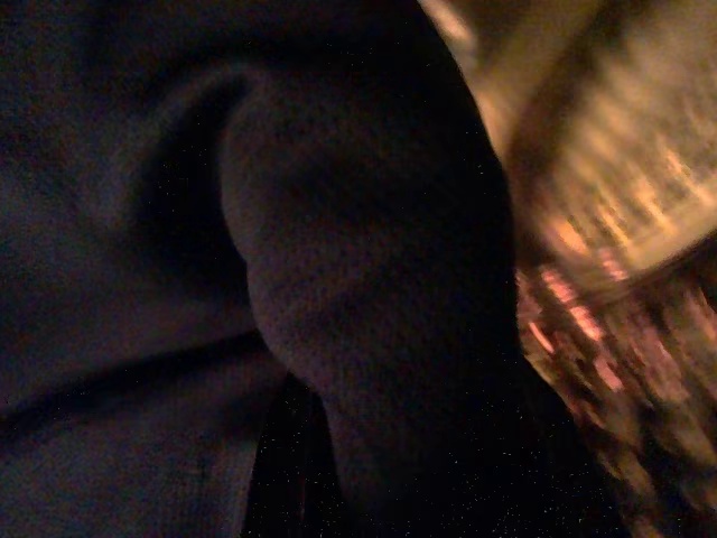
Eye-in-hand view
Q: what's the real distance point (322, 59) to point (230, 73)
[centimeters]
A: 2.3
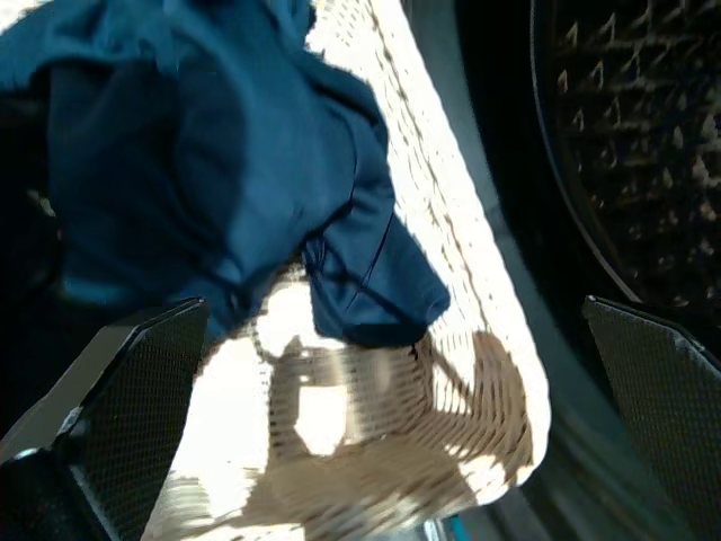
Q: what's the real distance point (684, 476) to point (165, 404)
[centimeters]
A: 9.4
